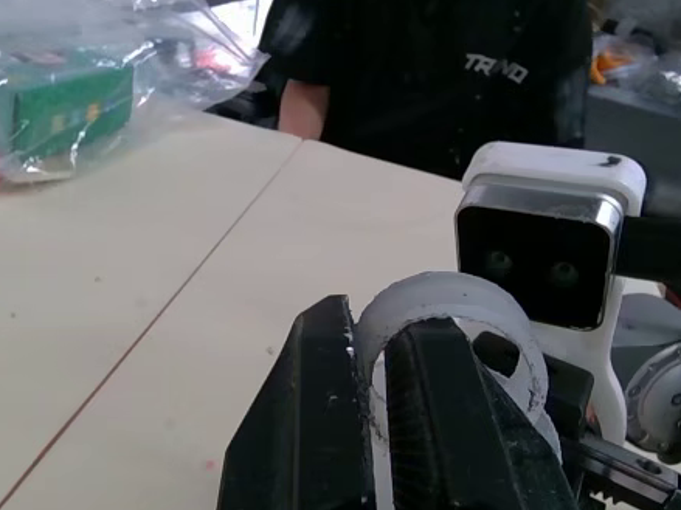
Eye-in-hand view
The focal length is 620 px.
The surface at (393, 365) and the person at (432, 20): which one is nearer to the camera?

surface at (393, 365)

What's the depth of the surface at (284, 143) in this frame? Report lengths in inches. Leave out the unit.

27.9

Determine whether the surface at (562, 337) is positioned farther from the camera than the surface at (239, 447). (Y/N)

Y

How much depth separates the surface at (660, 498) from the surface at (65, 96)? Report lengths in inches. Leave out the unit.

12.4

